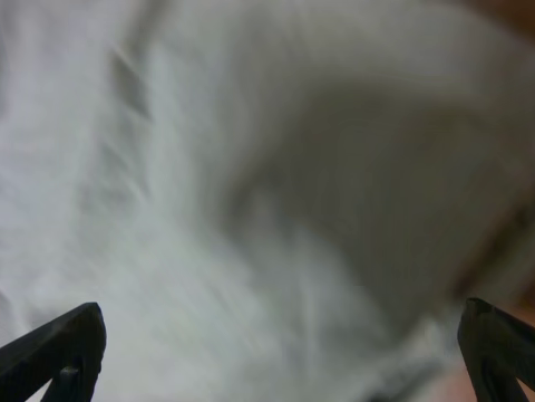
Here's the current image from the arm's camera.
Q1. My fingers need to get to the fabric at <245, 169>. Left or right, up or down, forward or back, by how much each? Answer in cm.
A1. left by 1.5, up by 1.8 and forward by 7.5

